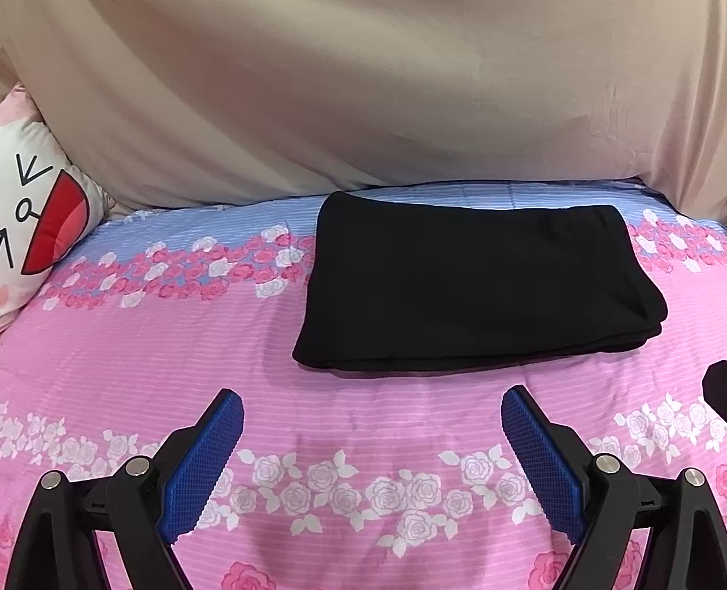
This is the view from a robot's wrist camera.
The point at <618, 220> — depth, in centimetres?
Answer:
32.6 centimetres.
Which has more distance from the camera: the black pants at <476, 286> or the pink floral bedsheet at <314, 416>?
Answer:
The black pants.
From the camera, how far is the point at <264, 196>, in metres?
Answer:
0.493 metres.
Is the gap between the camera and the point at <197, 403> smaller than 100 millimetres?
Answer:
No.
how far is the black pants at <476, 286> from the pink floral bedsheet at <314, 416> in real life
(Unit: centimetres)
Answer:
17.4 centimetres.
